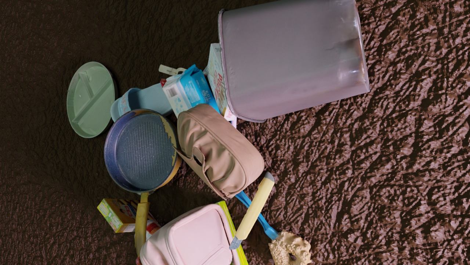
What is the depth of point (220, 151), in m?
0.645
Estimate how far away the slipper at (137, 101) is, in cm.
87.1
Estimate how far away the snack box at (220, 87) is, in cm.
71.9
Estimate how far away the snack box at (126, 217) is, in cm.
84.2
